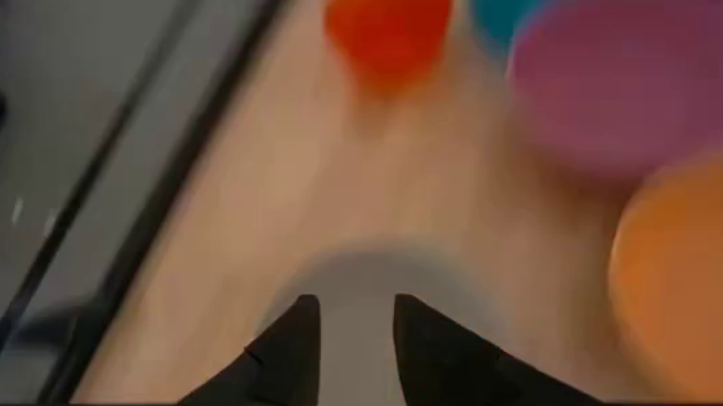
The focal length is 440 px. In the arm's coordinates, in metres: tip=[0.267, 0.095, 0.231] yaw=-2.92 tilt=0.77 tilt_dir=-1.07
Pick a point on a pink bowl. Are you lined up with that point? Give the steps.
Pink bowl: pixel (630, 66)
Where the gripper would land, going straight down: (422, 381)
Error right in the image ≈ 0.180 m
Error up in the image ≈ 0.226 m
Image right, in the arm's axes = (cos(yaw), sin(yaw)) = (cos(-2.92), sin(-2.92)) = (-0.976, -0.220)
Image up, in the arm's axes = (-sin(yaw), cos(yaw)) = (0.220, -0.976)
Move = error right × image right + error up × image up = 0.180 × (-0.976, -0.220) + 0.226 × (0.220, -0.976) = (-0.126, -0.260) m
Goal = tip + move = (0.267, 0.095) + (-0.126, -0.260) = (0.141, -0.165) m
Length of the move = √((-0.126)² + (-0.260)²) = 0.289 m
Lined up (within 0.02 m)? 0.289 ≥ 0.02, so no
